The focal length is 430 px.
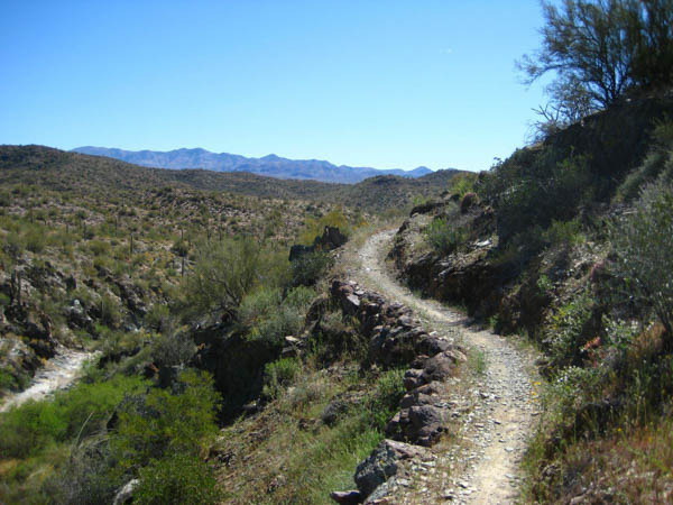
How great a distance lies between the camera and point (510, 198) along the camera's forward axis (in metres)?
12.6

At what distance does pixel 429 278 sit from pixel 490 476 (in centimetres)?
874

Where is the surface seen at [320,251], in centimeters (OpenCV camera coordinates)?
(-62, -2, 1647)

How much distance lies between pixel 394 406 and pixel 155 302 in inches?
1144

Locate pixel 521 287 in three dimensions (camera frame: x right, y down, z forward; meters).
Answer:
(3.92, 0.75, 9.17)

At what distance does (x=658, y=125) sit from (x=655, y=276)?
8536mm

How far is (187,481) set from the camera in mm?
7160

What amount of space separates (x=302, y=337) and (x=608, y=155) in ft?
32.0

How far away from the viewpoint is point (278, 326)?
474 inches

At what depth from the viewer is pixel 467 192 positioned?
16.9 m

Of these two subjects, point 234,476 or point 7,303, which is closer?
point 234,476

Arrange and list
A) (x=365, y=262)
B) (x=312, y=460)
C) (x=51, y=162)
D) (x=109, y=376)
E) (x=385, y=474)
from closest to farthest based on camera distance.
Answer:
(x=385, y=474) → (x=312, y=460) → (x=365, y=262) → (x=109, y=376) → (x=51, y=162)

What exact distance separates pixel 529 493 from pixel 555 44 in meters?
14.8

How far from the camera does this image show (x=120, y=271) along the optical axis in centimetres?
3216

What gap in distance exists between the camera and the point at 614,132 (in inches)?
474

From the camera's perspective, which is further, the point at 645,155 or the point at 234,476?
the point at 645,155

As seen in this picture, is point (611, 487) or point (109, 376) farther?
point (109, 376)

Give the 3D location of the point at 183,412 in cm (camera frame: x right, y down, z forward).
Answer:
(-344, 359, 968)

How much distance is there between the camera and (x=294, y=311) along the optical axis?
1276 cm

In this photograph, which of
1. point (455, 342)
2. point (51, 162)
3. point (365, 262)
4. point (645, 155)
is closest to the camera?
point (455, 342)

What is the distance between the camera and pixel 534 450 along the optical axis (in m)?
4.25

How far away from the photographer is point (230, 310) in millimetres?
16312

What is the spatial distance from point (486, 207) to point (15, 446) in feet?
61.4
